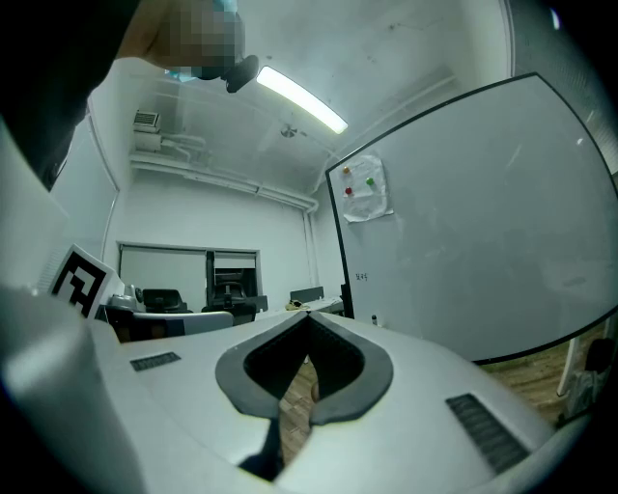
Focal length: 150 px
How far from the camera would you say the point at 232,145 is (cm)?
I'd say 203.4 centimetres.
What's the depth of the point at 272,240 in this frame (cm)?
About 271.8 centimetres from the camera.
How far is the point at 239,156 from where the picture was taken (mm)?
2306 millimetres, roughly.
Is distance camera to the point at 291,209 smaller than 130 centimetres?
No.
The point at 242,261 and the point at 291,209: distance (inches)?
Straight line: 60.3 inches.
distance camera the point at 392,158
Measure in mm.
Around 464 millimetres.
